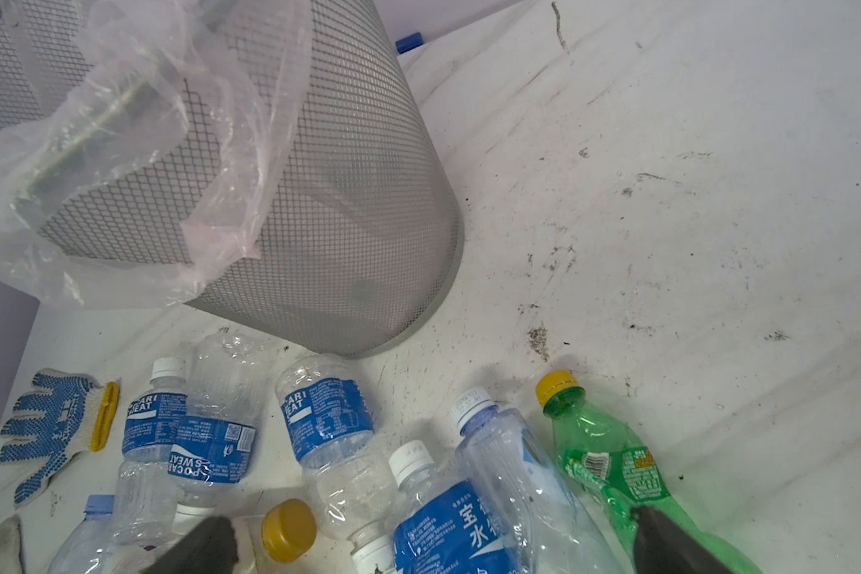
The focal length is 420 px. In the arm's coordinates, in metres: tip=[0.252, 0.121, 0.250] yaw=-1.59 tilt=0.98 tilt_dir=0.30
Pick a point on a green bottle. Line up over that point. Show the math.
Green bottle: at (603, 452)
Spot straight below the gripper: (557, 514)
Offset right in the image ≈ 0.031 m
Offset up in the image ≈ 0.031 m
Image right, in the arm's axes = (cos(yaw), sin(yaw)) = (cos(-1.59), sin(-1.59)) = (-0.019, -1.000)
Image up, in the arm's axes = (-sin(yaw), cos(yaw)) = (1.000, -0.019)
Move = offset right * image right + offset up * image up = 0.031 * (-0.019, -1.000) + 0.031 * (1.000, -0.019) = (0.030, -0.032) m
Target = tip + move = (0.252, 0.121) + (0.030, -0.032) = (0.282, 0.089) m
Length of the move = sqrt(0.030^2 + (-0.032)^2) = 0.044 m
Lined up before the move (within 0.02 m)? 0.044 >= 0.02, so no
